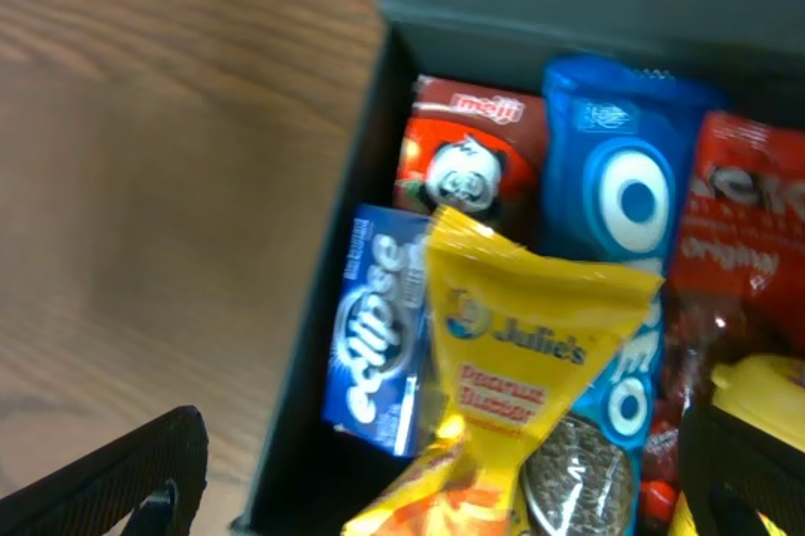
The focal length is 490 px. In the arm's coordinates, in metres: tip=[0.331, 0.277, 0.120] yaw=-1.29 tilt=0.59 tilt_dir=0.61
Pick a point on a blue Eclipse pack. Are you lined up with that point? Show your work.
Blue Eclipse pack: pixel (380, 350)
Where the gripper would land: (463, 413)
Error right in the image ≈ -0.030 m
Error up in the image ≈ 0.015 m
Image right, in the arm's axes = (cos(yaw), sin(yaw)) = (cos(-1.29), sin(-1.29)) = (0.277, -0.961)
Image up, in the arm's axes = (-sin(yaw), cos(yaw)) = (0.961, 0.277)
Move = error right × image right + error up × image up = -0.030 × (0.277, -0.961) + 0.015 × (0.961, 0.277) = (0.006, 0.033) m
Goal = tip + move = (0.331, 0.277) + (0.006, 0.033) = (0.337, 0.310) m
Distance to move = √(0.006² + 0.033²) = 0.034 m
Lined up (within 0.02 m)? 0.034 ≥ 0.02, so no
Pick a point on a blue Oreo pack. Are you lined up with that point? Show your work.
Blue Oreo pack: pixel (628, 194)
Where the gripper would land: (463, 413)
Error right in the image ≈ 0.046 m
Error up in the image ≈ 0.063 m
Image right, in the arm's axes = (cos(yaw), sin(yaw)) = (cos(-1.29), sin(-1.29)) = (0.277, -0.961)
Image up, in the arm's axes = (-sin(yaw), cos(yaw)) = (0.961, 0.277)
Move = error right × image right + error up × image up = 0.046 × (0.277, -0.961) + 0.063 × (0.961, 0.277) = (0.073, -0.027) m
Goal = tip + move = (0.331, 0.277) + (0.073, -0.027) = (0.404, 0.250) m
Distance to move = √(0.073² + (-0.027)²) = 0.078 m
Lined up (within 0.02 m)? 0.078 ≥ 0.02, so no
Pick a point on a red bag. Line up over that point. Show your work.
Red bag: pixel (762, 255)
Where the gripper would land: (463, 413)
Error right in the image ≈ 0.092 m
Error up in the image ≈ 0.047 m
Image right, in the arm's axes = (cos(yaw), sin(yaw)) = (cos(-1.29), sin(-1.29)) = (0.277, -0.961)
Image up, in the arm's axes = (-sin(yaw), cos(yaw)) = (0.961, 0.277)
Move = error right × image right + error up × image up = 0.092 × (0.277, -0.961) + 0.047 × (0.961, 0.277) = (0.071, -0.075) m
Goal = tip + move = (0.331, 0.277) + (0.071, -0.075) = (0.402, 0.202) m
Distance to move = √(0.071² + (-0.075)²) = 0.103 m
Lined up before the move (within 0.02 m)? 0.103 ≥ 0.02, so no
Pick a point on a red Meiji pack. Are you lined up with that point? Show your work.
Red Meiji pack: pixel (467, 149)
Where the gripper would land: (463, 413)
Error right in the image ≈ -0.004 m
Error up in the image ≈ 0.084 m
Image right, in the arm's axes = (cos(yaw), sin(yaw)) = (cos(-1.29), sin(-1.29)) = (0.277, -0.961)
Image up, in the arm's axes = (-sin(yaw), cos(yaw)) = (0.961, 0.277)
Move = error right × image right + error up × image up = -0.004 × (0.277, -0.961) + 0.084 × (0.961, 0.277) = (0.080, 0.027) m
Goal = tip + move = (0.331, 0.277) + (0.080, 0.027) = (0.411, 0.304) m
Distance to move = √(0.080² + 0.027²) = 0.084 m
Lined up (within 0.02 m)? 0.084 ≥ 0.02, so no
